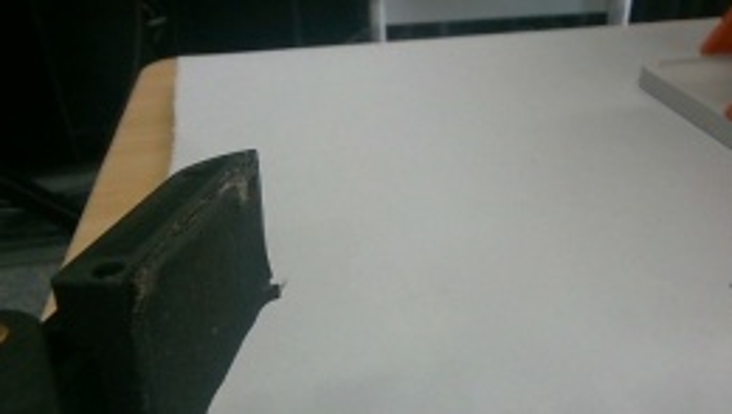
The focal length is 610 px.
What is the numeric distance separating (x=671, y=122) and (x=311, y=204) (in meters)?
0.188

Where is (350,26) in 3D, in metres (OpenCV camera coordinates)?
(-0.043, -0.549, 1.854)

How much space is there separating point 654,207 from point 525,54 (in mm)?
186

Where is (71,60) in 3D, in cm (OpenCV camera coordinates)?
(-67.1, -34.1, 148.9)

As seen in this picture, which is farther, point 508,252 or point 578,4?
point 578,4

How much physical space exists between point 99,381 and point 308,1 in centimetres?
184.0

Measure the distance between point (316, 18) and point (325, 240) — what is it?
5.582 ft

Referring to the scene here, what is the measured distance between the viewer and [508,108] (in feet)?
1.040

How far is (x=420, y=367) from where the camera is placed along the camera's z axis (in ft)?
0.571

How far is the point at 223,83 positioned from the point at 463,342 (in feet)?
0.802

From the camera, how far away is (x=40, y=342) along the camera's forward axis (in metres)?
0.068

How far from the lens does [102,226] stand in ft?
0.925

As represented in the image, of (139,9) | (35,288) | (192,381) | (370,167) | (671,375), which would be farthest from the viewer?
(139,9)

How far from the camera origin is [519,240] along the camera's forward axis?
0.219 m

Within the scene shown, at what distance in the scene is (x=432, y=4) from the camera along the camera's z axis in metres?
1.695

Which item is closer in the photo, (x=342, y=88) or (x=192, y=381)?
(x=192, y=381)

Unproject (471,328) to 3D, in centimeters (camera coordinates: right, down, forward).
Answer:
(3.2, 3.7, 18.5)

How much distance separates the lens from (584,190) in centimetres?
24.5

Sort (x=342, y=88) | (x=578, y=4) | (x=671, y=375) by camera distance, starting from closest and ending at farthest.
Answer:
(x=671, y=375)
(x=342, y=88)
(x=578, y=4)

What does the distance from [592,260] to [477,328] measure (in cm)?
5.3

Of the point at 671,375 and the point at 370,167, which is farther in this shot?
the point at 370,167

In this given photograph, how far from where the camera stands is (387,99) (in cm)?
33.4

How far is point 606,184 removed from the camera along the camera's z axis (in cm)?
24.8
